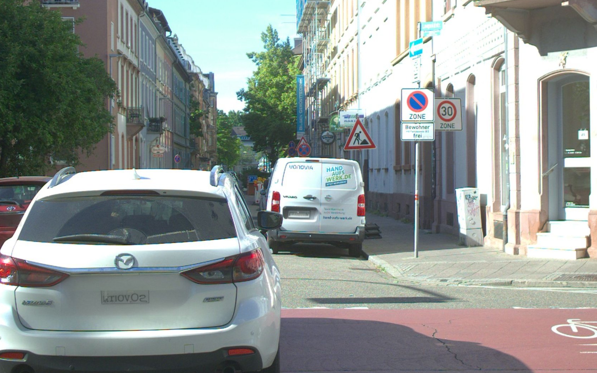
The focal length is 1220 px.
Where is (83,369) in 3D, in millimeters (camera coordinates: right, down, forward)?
(-1162, 979, 6578)

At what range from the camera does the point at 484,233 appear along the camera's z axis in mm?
23776

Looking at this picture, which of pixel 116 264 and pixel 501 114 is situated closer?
pixel 116 264

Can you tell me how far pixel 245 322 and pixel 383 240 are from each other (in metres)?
20.8

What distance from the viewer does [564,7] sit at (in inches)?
786

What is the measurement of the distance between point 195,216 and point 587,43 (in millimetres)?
13969

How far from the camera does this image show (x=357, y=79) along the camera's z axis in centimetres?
5804

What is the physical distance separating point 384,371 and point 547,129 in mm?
12224

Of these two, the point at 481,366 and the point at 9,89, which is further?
the point at 9,89

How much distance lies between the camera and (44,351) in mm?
6653

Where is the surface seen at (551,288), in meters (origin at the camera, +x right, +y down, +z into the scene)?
(3.42, 1.38, 16.50)

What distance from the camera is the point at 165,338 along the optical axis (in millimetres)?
6695

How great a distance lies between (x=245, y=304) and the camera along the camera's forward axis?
22.2 feet

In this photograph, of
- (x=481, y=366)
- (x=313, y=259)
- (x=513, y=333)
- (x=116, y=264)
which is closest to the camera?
(x=116, y=264)

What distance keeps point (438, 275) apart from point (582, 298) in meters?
4.61

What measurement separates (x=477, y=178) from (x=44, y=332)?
1990cm

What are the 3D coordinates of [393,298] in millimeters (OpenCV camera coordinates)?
(1118, 1310, 14405)

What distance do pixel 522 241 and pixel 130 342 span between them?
15.1 m

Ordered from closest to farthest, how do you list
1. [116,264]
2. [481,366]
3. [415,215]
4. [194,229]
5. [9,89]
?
[116,264], [194,229], [481,366], [9,89], [415,215]

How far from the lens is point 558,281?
16.9 meters

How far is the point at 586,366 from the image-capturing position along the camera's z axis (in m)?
9.09

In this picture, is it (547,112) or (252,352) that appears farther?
(547,112)

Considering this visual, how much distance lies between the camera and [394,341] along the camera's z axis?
10343 mm
